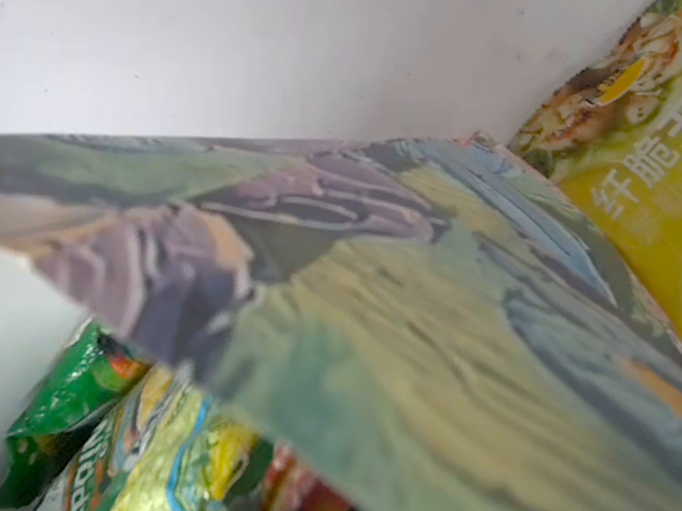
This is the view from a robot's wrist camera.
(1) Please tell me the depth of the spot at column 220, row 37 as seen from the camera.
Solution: Close to 39.7 cm.
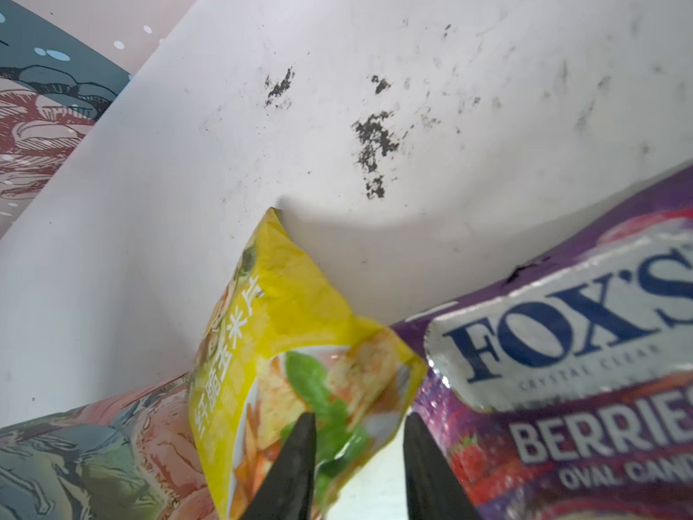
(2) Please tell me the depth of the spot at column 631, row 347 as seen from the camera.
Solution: Close to 8.0 cm.
